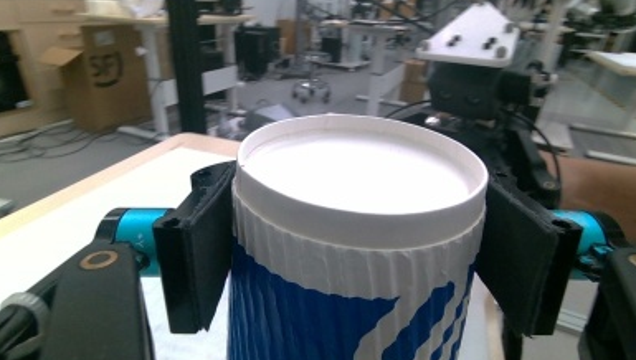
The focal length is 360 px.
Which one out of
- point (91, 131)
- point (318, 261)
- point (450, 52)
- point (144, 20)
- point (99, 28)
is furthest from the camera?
point (91, 131)

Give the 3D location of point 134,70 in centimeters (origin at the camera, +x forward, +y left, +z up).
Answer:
(242.1, 124.6, 74.6)

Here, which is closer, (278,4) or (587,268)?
(587,268)

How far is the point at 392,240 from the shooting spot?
69mm

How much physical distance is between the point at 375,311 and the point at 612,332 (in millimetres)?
43

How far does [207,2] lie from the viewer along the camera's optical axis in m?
3.630

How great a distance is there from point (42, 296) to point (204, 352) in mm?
249

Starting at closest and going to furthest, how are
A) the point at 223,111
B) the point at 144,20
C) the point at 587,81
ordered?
the point at 144,20 < the point at 223,111 < the point at 587,81

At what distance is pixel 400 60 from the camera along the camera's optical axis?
128.37 inches

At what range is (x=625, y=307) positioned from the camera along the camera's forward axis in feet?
0.190

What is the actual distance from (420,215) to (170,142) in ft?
2.264

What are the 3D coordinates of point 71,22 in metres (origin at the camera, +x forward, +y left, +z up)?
(2.455, 1.701, 1.090)

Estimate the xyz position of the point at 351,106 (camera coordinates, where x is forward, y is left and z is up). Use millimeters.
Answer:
(3281, -301, 669)

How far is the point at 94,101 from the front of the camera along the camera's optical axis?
2227 mm

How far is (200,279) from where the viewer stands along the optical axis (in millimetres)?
77

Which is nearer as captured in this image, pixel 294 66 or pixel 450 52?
pixel 450 52

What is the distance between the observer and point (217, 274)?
8.5 cm

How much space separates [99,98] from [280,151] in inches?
102.37

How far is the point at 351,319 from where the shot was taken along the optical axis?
7.3cm

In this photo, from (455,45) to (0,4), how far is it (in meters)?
2.851

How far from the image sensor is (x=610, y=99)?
3.556 meters

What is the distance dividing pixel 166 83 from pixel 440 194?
231.0cm

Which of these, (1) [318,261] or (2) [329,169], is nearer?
(1) [318,261]
